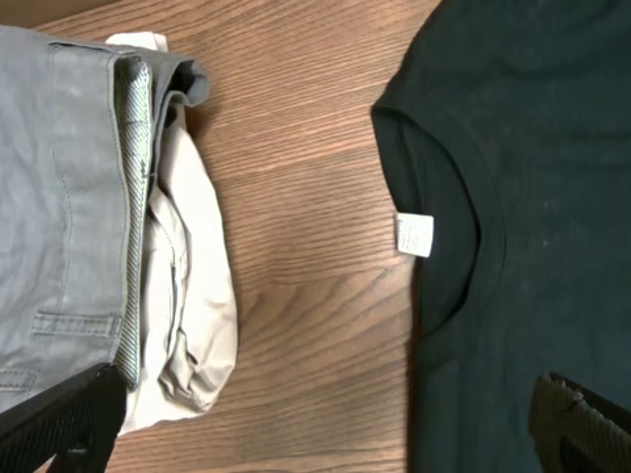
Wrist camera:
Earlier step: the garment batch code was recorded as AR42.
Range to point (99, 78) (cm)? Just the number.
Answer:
21.4
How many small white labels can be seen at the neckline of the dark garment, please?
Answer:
One
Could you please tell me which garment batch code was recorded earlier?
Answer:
AR42
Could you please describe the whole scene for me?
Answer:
Folded clothing lies on a wooden surface, with grey and cream items on the left and a dark garment on the right. The dark garment has a small white label at its neckline. Black gripper parts are visible in the two lower corners.
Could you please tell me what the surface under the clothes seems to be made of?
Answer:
Wood, or a wood-look material
